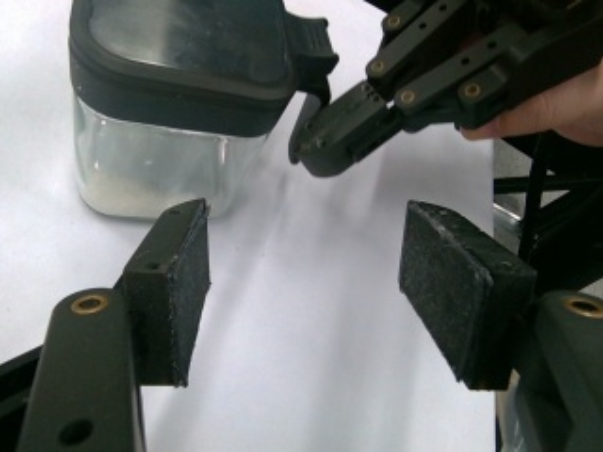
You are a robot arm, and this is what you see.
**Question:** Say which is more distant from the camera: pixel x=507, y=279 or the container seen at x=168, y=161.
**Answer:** the container seen at x=168, y=161

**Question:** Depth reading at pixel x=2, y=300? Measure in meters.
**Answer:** 0.146m

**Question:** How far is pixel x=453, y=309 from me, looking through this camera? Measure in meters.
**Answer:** 0.084m

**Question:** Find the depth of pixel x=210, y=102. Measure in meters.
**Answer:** 0.130m

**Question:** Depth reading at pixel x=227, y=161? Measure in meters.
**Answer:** 0.169m

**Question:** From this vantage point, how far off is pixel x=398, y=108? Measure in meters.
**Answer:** 0.159m

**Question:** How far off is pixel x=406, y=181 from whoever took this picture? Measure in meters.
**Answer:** 0.271m

